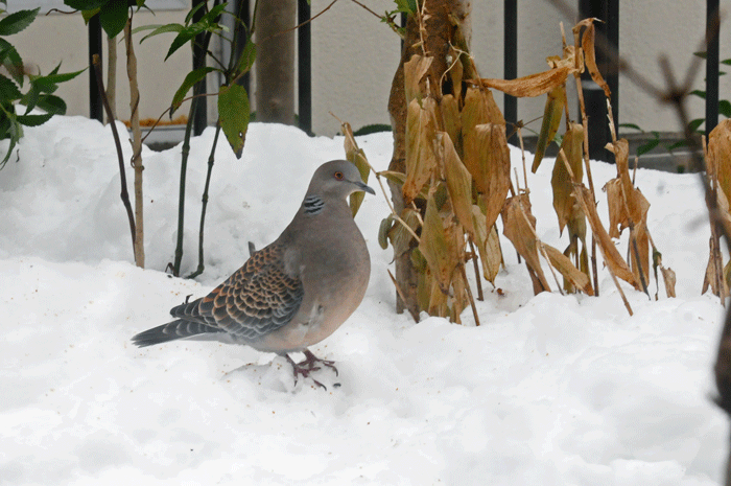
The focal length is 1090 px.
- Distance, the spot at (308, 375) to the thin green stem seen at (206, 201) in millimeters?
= 361
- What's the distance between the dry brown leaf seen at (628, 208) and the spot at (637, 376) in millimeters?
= 281
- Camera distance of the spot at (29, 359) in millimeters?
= 1154
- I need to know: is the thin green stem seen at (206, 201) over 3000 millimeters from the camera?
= no
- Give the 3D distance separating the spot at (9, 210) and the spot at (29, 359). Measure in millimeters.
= 449
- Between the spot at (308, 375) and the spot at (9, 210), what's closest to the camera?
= spot at (308, 375)
